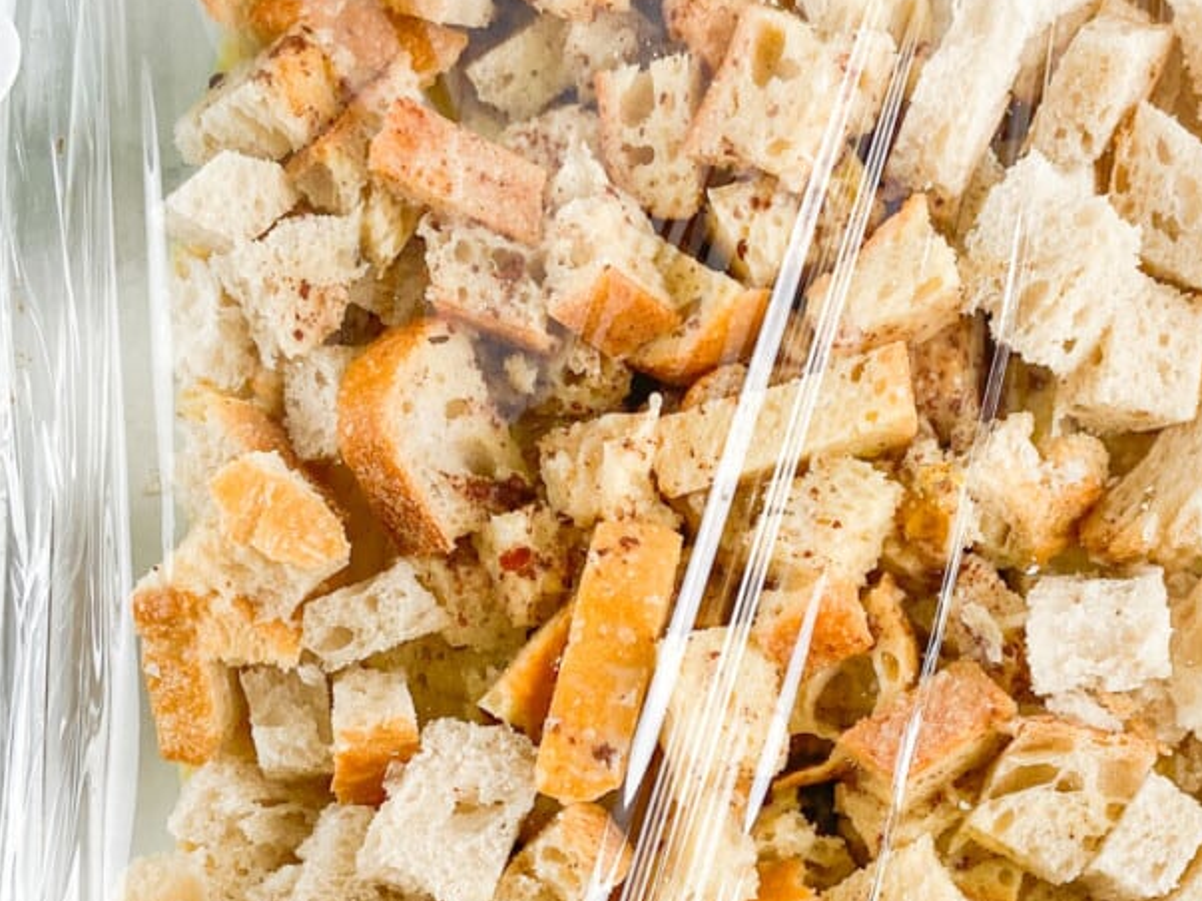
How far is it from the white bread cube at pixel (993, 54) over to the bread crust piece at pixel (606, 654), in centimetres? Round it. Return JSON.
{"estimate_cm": 10}

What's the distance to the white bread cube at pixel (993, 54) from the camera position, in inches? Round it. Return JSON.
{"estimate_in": 16}

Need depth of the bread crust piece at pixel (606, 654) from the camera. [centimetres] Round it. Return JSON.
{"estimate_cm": 41}

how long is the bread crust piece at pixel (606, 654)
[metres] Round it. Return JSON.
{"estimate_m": 0.04}

